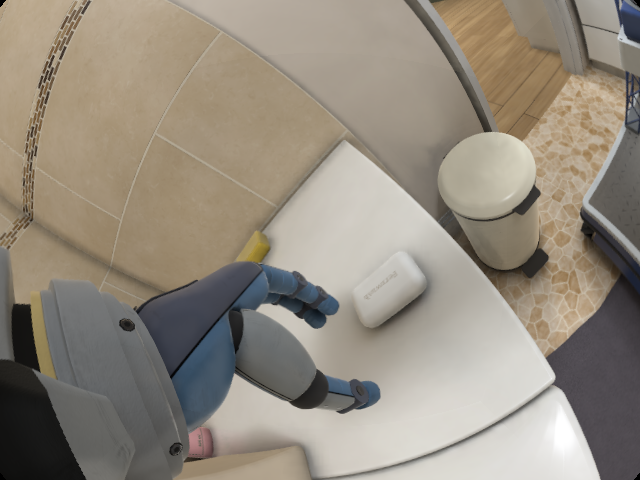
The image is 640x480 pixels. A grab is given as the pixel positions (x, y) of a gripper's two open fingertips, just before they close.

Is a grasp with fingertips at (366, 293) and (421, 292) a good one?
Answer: No

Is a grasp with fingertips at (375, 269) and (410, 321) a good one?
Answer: Yes

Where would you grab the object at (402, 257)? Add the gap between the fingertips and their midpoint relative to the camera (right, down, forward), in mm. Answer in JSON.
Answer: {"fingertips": [[364, 276], [395, 335]], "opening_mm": 87, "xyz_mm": [64, 69, 248]}

